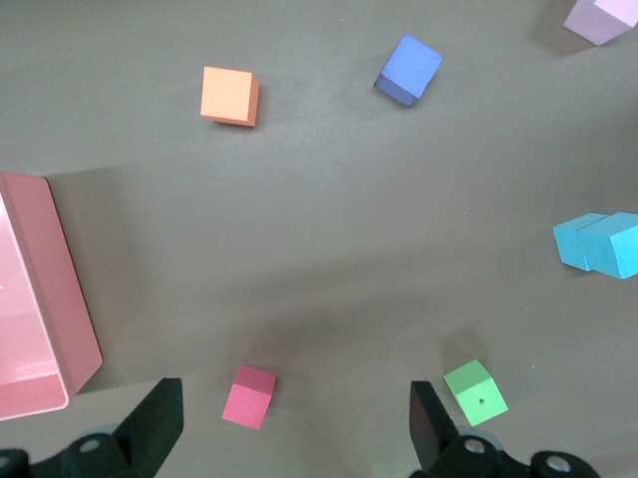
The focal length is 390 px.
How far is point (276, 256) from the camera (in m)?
0.583
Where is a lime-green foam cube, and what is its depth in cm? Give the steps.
Position in the image: (471, 382)
Edges: (457, 403), (495, 382)
Size in the image = √((495 − 457)² + (403 − 382)²) = 43 px
True size ≈ 6.3 cm
Depth = focal length × true size / size in the image = 390 × 6.3 / 43 = 57.1 cm
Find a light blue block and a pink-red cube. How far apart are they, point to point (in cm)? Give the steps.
Light blue block: at (565, 233), depth ≈ 56.2 cm
Pink-red cube: at (253, 385), depth ≈ 56.6 cm
Gap across the image ≈ 50.9 cm
Depth gap = 56.6 − 56.2 = 0.4 cm
Total distance = √(gap across the image² + depth gap²) = √(50.9² + 0.4²) = 50.9 cm
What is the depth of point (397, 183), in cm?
56.9
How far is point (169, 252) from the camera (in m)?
0.578
